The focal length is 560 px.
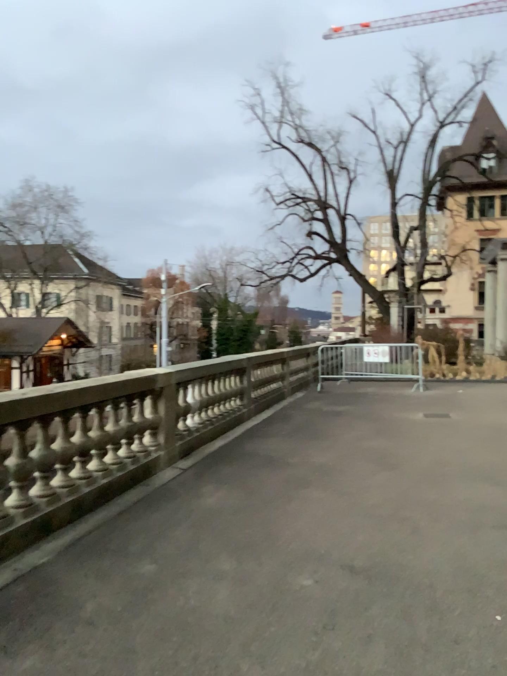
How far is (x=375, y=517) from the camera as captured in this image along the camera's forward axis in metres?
4.34

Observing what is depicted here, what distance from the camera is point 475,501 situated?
182 inches

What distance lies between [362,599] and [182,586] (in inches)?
40.6

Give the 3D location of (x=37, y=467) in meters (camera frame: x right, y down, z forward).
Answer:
(-1.59, 1.01, 4.12)

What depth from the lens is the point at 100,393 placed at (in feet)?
15.8

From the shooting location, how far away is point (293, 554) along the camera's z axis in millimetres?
3693

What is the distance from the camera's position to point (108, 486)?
484cm

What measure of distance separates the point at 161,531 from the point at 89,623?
51.0 inches

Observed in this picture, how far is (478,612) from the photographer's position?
9.47ft

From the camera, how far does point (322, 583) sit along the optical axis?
10.7ft

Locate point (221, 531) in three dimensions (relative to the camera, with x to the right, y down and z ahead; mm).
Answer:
(-227, 1484, 4145)

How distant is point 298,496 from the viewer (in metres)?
4.94

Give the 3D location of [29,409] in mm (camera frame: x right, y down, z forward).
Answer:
(-1577, 556, 3949)

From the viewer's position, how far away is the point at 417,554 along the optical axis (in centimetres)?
362

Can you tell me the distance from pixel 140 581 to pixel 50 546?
844 mm
